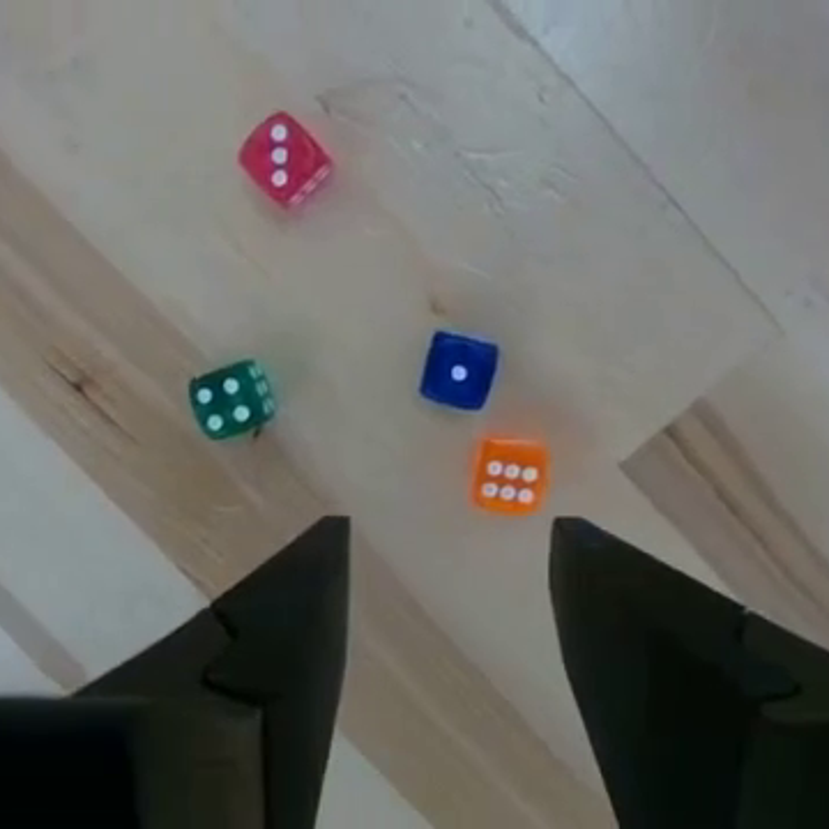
<question>camera fixed. does the red die near (284,160) move left or right to get centred horizontally?</question>
<answer>right</answer>
<question>is the small orange die near (510,475) down or up from the red die near (284,160) in the frame</question>
<answer>down</answer>
<question>In the image, should the red die near (284,160) move up or down to reach the small blue plastic die near (459,369)?</question>
<answer>down</answer>
<question>Taking the small blue plastic die near (459,369) as the fixed target, in which direction, right or left, must the red die near (284,160) travel within the frame?</question>
<answer>right</answer>
